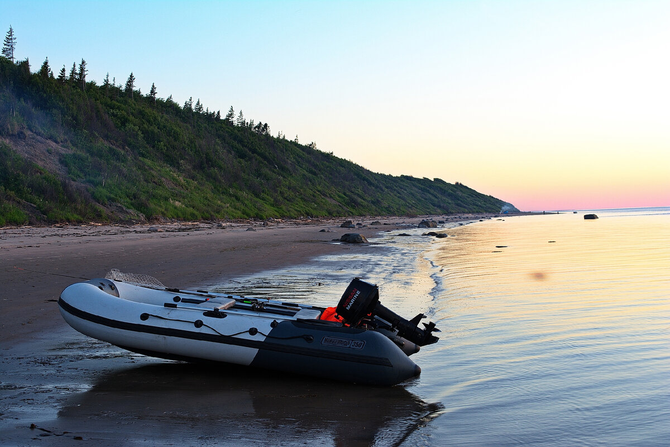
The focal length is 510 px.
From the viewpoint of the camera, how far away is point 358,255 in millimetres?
15344

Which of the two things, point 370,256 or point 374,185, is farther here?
point 374,185

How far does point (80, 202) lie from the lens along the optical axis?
2156 cm

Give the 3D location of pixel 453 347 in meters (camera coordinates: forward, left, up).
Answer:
(5.84, -1.35, -1.42)

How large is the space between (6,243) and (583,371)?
13.6 m

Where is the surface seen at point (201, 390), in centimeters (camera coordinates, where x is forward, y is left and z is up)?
(446, 116, -145)

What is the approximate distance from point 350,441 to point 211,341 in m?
1.95

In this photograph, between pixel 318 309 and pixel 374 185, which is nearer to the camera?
pixel 318 309

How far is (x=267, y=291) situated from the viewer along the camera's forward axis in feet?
28.6

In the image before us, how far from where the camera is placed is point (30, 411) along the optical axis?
3676 millimetres

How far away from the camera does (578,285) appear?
9516mm

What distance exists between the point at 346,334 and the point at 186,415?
5.33 feet

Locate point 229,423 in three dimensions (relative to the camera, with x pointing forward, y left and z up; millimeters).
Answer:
(3688, 758, -1441)

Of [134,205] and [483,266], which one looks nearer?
[483,266]

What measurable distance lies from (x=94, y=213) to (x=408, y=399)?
20649 mm

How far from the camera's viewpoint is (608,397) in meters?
4.27

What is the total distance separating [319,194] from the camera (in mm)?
53219

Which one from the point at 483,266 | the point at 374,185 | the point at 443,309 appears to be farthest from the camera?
the point at 374,185

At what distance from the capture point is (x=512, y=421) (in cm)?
388

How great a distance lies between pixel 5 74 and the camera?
27.2 m

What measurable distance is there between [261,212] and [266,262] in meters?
24.5

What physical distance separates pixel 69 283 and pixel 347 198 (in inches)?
1976

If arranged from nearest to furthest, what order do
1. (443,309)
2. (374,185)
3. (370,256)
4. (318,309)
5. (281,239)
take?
(318,309), (443,309), (370,256), (281,239), (374,185)
